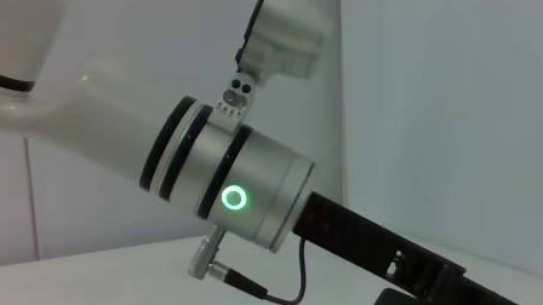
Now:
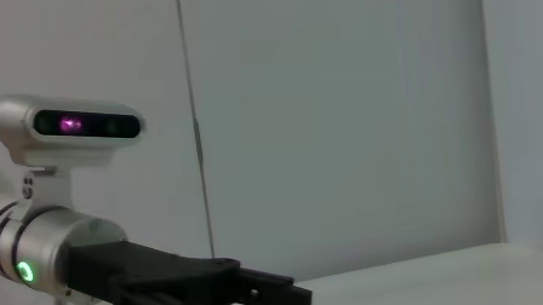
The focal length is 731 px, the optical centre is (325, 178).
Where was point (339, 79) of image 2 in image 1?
[181, 38]
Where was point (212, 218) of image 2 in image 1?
[30, 178]
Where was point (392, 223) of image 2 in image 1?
hidden
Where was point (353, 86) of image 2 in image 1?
[196, 47]
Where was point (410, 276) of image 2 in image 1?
[243, 248]
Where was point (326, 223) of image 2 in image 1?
hidden
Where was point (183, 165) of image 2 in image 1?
out of view
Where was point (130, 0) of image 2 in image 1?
out of view
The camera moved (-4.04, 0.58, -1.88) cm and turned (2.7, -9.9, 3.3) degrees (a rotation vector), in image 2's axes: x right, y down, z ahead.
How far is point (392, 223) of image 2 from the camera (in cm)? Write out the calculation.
Same point in image 1: hidden, so can't triangulate
Estimated depth ~ 90.5 cm
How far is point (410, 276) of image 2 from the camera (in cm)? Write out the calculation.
Same point in image 1: (243, 248)
Lens distortion: small
Without the rotation = (243, 248) rotated by (-2.7, 9.9, -3.3) degrees = (375, 284)
Shift in x = 375 - 410 = -35 px
Pixels from centre = 375 - 325 = 50 px
Depth = (focal length * move right - pixels from centre * move ahead) / shift = (731 * (-4.04) - 50 * (-1.88)) / (-35) = (-2953.24 - (-94)) / (-35) = -2859.24 / (-35) = 81.7 cm
